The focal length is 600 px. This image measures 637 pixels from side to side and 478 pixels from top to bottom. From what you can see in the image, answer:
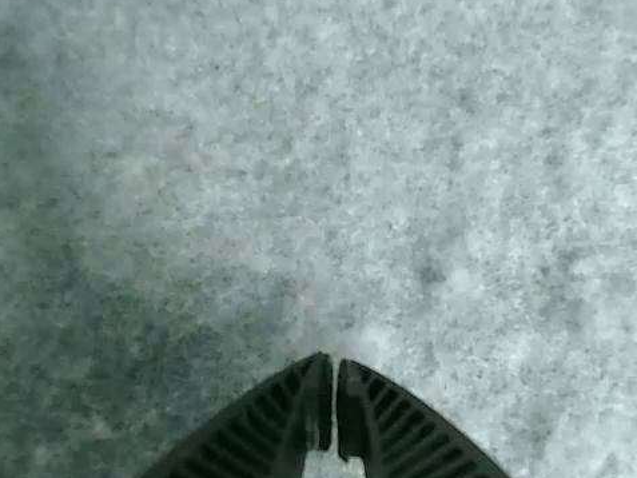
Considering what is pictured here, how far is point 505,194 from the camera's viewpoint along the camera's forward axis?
0.144 meters

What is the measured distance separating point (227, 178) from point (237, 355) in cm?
4.1

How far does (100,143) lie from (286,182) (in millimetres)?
43

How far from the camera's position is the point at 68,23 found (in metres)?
0.148

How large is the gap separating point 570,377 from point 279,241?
0.076m

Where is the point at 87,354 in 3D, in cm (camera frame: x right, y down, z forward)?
(-5.1, 2.6, 14.0)

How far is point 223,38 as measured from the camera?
148mm

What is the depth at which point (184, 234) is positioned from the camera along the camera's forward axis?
0.143 metres

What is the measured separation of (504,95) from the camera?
148mm

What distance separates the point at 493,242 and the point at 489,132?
1.08 inches

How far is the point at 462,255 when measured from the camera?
14.1cm

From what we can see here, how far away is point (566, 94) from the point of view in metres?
0.148

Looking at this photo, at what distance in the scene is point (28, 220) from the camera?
143 millimetres

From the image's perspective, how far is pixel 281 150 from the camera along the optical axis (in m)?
0.145

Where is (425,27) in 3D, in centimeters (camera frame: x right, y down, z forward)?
(2.7, -5.3, 15.0)

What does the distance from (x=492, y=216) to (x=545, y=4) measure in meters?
0.057

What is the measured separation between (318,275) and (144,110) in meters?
0.055

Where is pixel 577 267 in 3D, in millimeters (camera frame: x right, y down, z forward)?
(63, 7, 141)
